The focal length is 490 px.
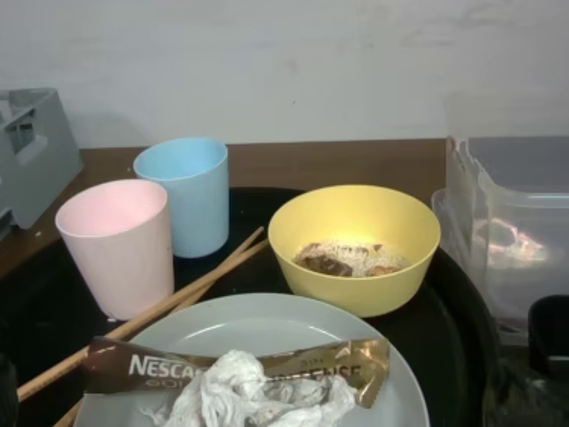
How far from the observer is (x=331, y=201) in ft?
1.335

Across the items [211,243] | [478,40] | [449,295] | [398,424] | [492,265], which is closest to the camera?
[398,424]

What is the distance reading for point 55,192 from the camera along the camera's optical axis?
1.799 ft

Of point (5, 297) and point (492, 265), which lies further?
point (5, 297)

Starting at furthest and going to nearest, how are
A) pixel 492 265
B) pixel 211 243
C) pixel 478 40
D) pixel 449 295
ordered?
pixel 478 40 → pixel 211 243 → pixel 449 295 → pixel 492 265

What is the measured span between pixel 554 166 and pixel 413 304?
0.211 meters

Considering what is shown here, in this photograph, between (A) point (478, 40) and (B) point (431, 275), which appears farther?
(A) point (478, 40)

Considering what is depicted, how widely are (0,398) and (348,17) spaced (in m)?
0.554

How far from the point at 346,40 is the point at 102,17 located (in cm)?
29.9

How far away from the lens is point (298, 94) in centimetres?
61.3

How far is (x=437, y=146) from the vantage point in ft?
1.973

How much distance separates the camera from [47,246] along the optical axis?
0.422 m

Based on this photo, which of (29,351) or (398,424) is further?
(29,351)

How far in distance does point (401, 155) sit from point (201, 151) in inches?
10.37

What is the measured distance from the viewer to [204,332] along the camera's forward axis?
0.338 metres

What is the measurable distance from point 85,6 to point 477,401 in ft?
1.909

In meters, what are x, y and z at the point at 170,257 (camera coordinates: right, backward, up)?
(-0.085, -0.363, -0.033)

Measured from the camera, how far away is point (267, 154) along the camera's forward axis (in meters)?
0.618

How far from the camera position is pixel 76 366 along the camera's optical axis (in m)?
0.324

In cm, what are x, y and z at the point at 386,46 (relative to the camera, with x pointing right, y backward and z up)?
(11.7, -57.4, 19.3)

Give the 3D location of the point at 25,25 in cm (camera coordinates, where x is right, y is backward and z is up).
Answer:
(-33.2, -59.8, 24.1)

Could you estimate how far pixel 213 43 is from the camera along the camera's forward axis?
0.589 m

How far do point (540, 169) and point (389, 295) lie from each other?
23.0 centimetres
